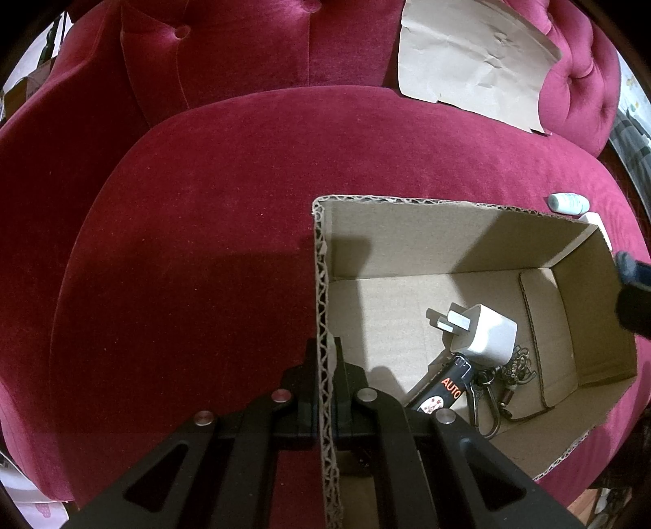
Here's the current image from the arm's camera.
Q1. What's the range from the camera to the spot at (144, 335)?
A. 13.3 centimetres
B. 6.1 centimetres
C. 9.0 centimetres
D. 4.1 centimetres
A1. A

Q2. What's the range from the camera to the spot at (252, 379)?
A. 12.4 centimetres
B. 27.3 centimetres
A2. A

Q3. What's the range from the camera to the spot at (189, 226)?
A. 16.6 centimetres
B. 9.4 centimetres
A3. A

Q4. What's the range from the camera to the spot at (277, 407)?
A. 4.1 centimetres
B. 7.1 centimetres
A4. B

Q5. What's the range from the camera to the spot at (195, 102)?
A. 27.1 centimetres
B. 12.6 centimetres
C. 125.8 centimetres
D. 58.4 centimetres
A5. A

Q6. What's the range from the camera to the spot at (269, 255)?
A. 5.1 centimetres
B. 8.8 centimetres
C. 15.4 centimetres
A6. C

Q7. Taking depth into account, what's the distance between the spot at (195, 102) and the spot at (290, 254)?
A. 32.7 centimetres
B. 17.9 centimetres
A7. A

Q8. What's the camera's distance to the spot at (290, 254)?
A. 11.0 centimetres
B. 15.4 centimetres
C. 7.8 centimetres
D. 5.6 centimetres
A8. B

